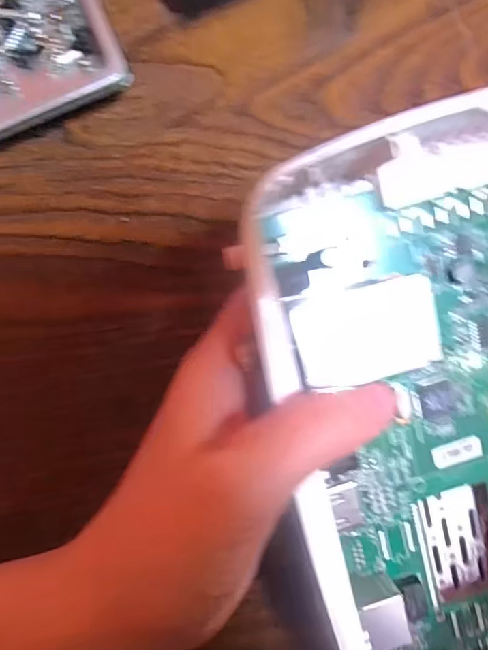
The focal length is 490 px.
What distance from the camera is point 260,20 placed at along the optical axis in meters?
0.196

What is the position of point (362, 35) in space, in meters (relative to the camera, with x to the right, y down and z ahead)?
(0.044, -0.107, 0.195)

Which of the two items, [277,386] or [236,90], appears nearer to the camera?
[277,386]

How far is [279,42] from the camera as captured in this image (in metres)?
0.195

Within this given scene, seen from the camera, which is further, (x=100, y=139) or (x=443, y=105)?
(x=100, y=139)

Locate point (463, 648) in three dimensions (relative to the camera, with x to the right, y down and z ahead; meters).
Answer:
(0.075, 0.111, 0.163)

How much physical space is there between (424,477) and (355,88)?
142 millimetres

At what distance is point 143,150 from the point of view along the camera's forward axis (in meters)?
0.192

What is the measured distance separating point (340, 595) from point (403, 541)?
0.111ft

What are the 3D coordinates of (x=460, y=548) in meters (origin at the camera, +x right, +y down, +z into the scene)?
(0.075, 0.078, 0.167)

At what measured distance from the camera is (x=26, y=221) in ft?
0.614

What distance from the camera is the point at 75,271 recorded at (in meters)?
0.188

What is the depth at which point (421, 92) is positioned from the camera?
19.3 centimetres

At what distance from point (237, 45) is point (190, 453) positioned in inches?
6.15

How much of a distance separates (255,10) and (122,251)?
0.340ft

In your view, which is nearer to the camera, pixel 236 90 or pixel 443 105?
pixel 443 105

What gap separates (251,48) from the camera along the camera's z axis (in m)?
0.195

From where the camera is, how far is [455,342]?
0.152 m

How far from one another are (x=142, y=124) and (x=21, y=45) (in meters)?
0.050

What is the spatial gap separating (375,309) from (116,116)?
0.410ft

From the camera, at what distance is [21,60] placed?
0.611ft
